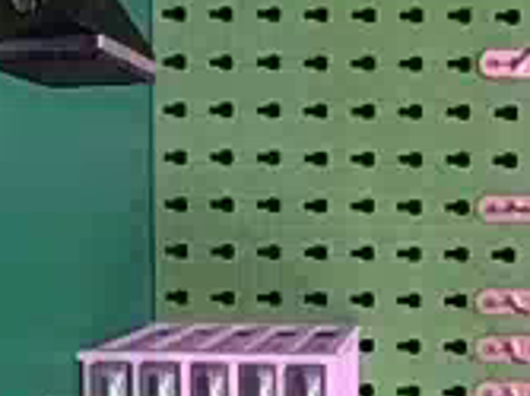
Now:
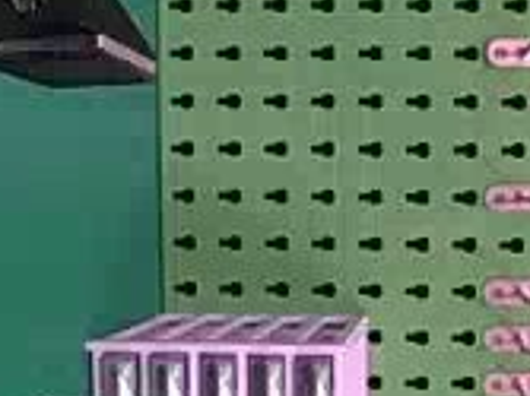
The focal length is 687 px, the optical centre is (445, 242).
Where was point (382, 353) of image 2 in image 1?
[374, 362]
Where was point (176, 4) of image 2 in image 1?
[169, 13]
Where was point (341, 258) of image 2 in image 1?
[333, 267]
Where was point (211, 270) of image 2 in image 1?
[202, 279]
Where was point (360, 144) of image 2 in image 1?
[352, 153]
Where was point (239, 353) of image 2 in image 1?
[231, 362]
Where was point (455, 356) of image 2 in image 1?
[446, 365]
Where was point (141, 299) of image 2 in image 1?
[135, 305]
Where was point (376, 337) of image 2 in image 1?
[367, 346]
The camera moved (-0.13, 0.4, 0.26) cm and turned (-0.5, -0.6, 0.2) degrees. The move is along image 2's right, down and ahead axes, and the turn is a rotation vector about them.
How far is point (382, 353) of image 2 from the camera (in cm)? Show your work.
In image 1: (374, 362)
Lens distortion: small
Corrected for the turn = (374, 362) rotated by (0.5, 0.6, -0.2) degrees = (382, 356)
Disparity in y = 356 − 353 = 3 px, too small to triangulate
Depth by eye ≈ 74.0 cm
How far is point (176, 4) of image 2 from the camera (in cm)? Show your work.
In image 1: (169, 13)
Lens distortion: small
Corrected for the turn = (169, 13) rotated by (0.5, 0.6, -0.2) degrees = (176, 8)
Disparity in y = 8 − 4 = 4 px, too small to triangulate
Depth by eye ≈ 72.3 cm
